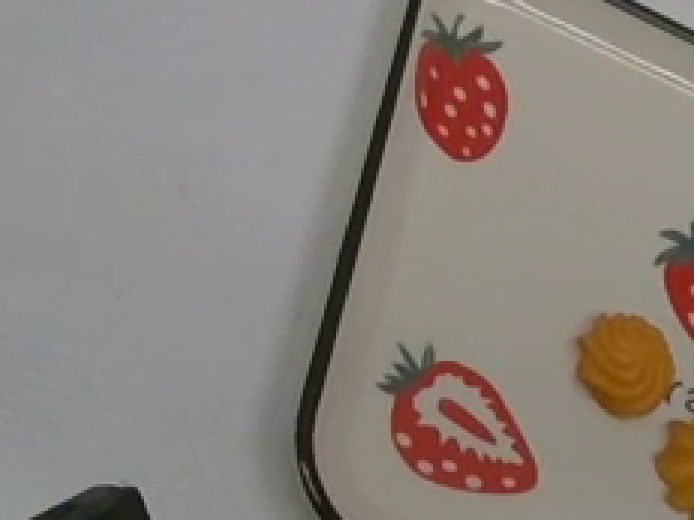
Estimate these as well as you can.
Which object, the printed strawberry located at x=455, y=428 or the white strawberry-printed tray located at x=647, y=293, has the smaller real-world dimensions?

the printed strawberry

Keeping the printed strawberry located at x=455, y=428 where it is, which way must the white strawberry-printed tray located at x=647, y=293 be moved to reach it, right or left?

left

Quick one: in the image, is the printed strawberry located at x=455, y=428 down or up from the white strawberry-printed tray located at x=647, y=293?

down

